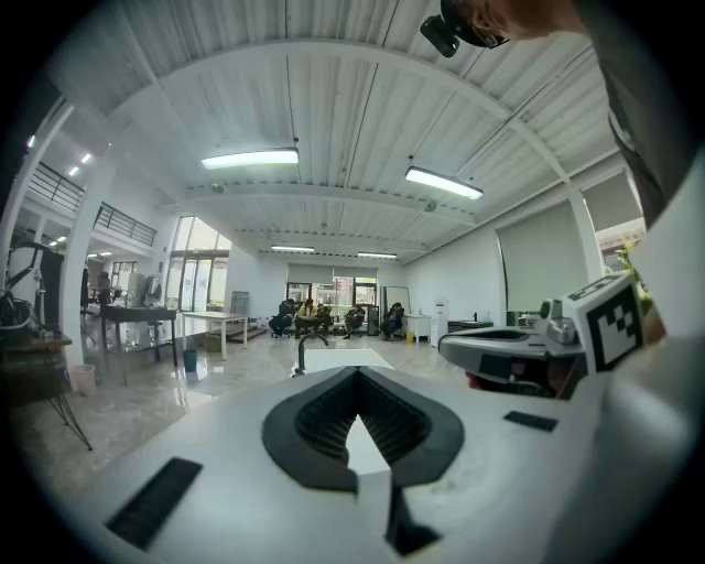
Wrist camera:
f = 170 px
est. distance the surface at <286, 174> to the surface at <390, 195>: 1.65 m
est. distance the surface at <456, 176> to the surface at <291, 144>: 2.16 m
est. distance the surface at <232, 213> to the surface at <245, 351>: 2.94 m
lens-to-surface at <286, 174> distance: 2.09 m
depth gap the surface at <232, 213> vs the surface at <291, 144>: 1.37 m
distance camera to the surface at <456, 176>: 1.82 m
